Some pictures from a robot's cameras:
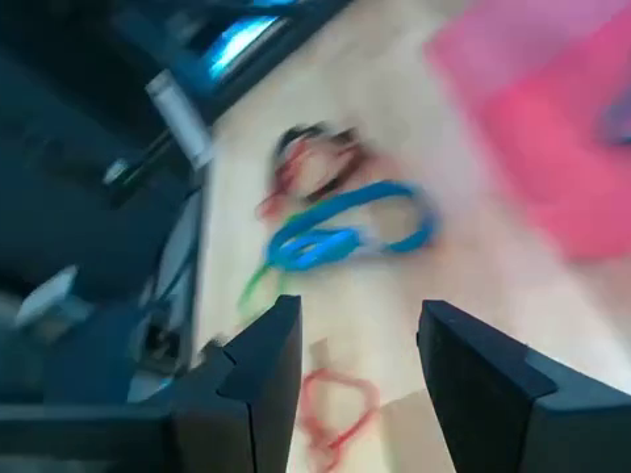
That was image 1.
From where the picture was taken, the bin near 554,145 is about 27 cm away.
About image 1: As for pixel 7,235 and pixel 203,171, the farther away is pixel 7,235.
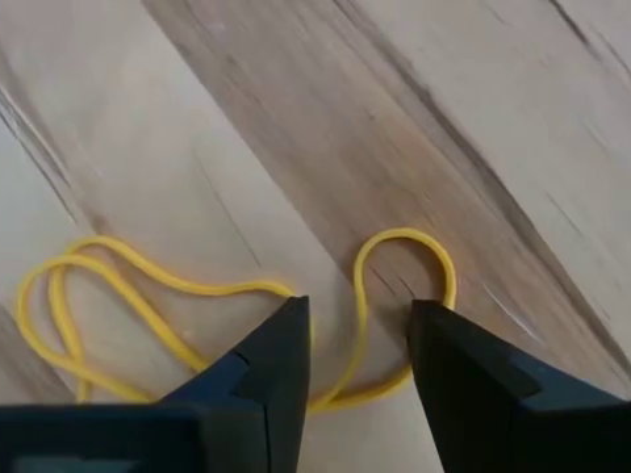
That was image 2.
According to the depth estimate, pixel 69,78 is 9 cm from the camera.
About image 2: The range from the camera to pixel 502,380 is 6 cm.
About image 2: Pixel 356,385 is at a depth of 10 cm.
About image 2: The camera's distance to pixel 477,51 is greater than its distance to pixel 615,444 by 4 cm.
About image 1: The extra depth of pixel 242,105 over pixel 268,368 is 59 cm.
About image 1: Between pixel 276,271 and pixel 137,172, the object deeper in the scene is pixel 137,172.
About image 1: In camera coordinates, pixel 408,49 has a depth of 44 cm.
